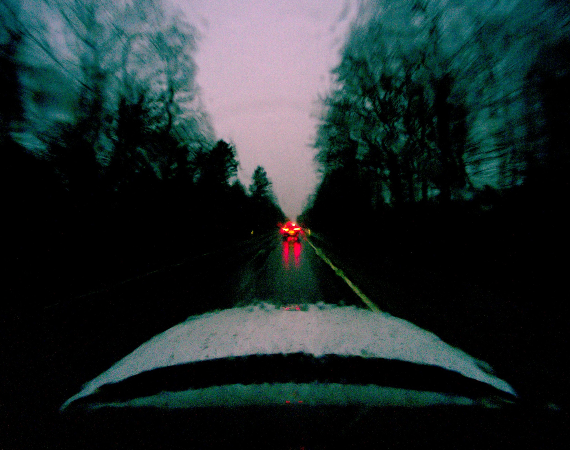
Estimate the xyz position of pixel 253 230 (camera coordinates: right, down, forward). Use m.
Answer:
(-5.39, 1.08, 32.62)

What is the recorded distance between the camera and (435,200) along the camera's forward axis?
53.6 feet

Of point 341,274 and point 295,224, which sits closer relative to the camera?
point 341,274

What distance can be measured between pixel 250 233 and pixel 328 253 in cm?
2248

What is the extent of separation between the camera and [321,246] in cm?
1490

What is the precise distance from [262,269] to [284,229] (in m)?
14.4

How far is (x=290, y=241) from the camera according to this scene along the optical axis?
71.6 feet

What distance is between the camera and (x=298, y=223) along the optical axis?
21640mm

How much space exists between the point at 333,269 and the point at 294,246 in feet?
46.2

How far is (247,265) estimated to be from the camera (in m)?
8.29

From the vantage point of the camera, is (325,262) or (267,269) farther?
(325,262)

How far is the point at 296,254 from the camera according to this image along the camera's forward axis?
2151cm

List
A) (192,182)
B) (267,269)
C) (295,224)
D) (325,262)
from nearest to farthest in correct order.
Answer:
1. (267,269)
2. (325,262)
3. (295,224)
4. (192,182)

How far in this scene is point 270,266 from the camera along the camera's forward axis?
796cm

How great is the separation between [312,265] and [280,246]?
551 inches

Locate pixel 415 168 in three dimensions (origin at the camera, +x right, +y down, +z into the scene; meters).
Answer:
(9.79, -4.21, 16.47)

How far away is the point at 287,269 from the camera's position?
729 centimetres

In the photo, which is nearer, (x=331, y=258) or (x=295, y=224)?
(x=331, y=258)

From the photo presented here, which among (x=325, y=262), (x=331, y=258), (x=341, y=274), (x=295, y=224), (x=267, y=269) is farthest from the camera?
(x=295, y=224)

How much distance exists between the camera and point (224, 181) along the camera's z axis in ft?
82.1

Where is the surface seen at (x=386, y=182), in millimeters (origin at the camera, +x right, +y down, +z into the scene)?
(10063, -4253, 22059)

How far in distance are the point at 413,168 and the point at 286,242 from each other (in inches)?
502

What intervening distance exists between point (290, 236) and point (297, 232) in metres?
0.85
